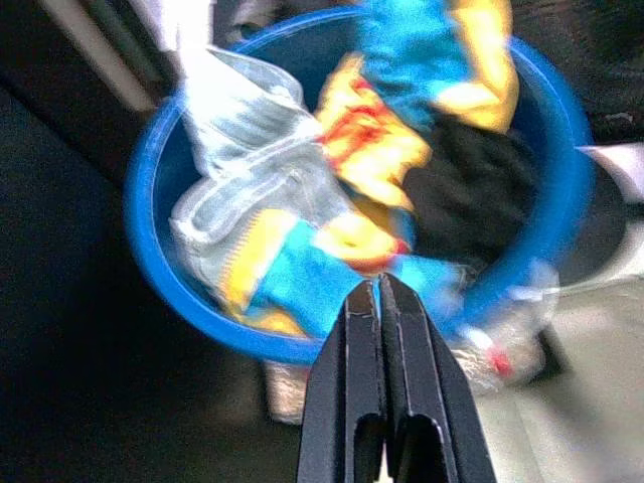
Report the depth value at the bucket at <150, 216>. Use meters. It's 0.307 meters away.
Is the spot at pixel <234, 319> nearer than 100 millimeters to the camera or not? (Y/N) N
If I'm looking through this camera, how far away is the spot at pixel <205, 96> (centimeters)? The depth is 34.8 centimeters.
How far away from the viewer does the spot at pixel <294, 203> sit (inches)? 13.1 inches.
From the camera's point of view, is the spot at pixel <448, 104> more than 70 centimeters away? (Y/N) N
